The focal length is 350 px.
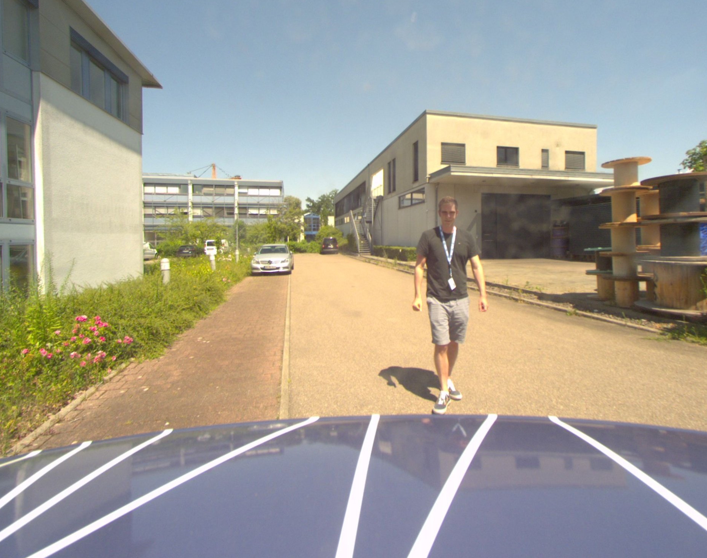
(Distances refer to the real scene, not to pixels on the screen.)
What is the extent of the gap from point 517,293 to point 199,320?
756 cm

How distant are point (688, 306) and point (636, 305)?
3.63 feet

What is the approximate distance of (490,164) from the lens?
67.5 ft

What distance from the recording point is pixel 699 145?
1877cm

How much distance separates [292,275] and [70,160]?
9.04 m

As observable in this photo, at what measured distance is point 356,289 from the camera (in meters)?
11.6

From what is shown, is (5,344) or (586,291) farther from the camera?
(586,291)

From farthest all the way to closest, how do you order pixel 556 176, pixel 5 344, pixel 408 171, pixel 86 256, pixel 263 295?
pixel 408 171
pixel 556 176
pixel 86 256
pixel 263 295
pixel 5 344

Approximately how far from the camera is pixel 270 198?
50.2 m

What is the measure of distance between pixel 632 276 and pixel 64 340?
9.01 m

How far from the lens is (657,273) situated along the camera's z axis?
5.49 m

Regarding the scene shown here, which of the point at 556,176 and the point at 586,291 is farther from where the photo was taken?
the point at 556,176

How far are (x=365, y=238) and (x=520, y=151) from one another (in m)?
17.8

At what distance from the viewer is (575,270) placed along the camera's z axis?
13.6 m

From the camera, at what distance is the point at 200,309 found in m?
7.10

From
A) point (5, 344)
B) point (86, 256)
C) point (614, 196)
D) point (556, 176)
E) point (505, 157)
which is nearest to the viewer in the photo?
point (5, 344)

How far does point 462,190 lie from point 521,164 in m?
4.50

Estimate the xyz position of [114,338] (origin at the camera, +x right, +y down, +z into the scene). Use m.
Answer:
(-3.10, 0.75, 4.86)

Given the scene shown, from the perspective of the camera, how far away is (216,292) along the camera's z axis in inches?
337

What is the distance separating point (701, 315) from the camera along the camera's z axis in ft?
16.5

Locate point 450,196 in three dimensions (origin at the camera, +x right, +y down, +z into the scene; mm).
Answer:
(6016, -5097, 20411)

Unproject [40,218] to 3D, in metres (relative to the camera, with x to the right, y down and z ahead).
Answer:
(-8.50, -1.70, 9.94)
